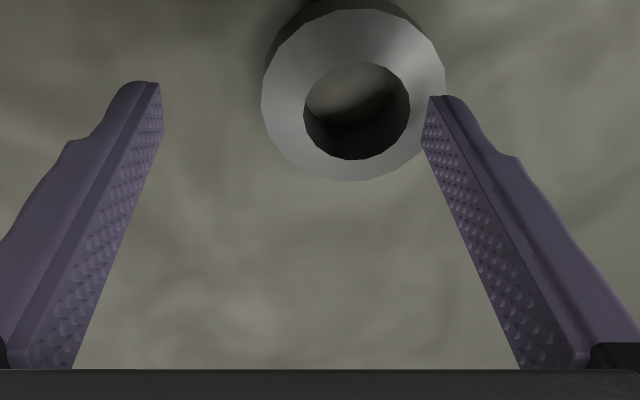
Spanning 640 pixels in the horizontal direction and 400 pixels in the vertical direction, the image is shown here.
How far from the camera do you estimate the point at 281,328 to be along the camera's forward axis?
270mm

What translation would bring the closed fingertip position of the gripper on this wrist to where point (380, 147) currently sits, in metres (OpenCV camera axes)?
(0.029, 0.008, 0.023)

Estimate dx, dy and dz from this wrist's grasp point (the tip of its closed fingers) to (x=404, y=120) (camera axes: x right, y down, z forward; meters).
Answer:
(0.036, 0.000, 0.017)

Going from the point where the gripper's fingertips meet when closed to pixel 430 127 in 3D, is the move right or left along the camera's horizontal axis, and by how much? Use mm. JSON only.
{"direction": "right", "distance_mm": 41}

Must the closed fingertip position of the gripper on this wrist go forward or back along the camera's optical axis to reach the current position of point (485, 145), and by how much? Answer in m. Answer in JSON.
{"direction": "back", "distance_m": 0.028}

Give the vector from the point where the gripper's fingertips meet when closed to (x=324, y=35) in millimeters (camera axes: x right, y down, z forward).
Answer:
(9, -24, 0)

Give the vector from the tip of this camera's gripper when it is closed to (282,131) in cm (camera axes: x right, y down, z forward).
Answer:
(-0.6, 0.3, 1.8)

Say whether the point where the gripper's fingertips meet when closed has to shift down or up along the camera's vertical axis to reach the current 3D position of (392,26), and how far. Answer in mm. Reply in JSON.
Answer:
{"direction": "up", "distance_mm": 27}

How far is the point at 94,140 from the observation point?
0.124 metres

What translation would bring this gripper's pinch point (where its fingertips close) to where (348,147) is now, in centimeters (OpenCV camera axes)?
(1.8, 0.8, 2.8)

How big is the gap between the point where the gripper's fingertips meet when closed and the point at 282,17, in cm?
4.0

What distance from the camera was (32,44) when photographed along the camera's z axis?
183 mm

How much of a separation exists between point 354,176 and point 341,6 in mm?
60

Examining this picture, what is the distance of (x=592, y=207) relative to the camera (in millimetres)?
237

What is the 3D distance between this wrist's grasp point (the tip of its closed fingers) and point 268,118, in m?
0.020

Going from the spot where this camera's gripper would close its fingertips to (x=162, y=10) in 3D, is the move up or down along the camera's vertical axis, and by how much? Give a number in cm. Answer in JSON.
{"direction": "up", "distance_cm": 3.7}

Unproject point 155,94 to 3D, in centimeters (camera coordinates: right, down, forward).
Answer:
(-4.7, -3.0, 15.2)

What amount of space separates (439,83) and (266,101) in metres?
0.058

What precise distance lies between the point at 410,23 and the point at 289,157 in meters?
0.061

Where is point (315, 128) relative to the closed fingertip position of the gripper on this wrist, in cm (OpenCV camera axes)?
(0.6, 0.1, 2.8)
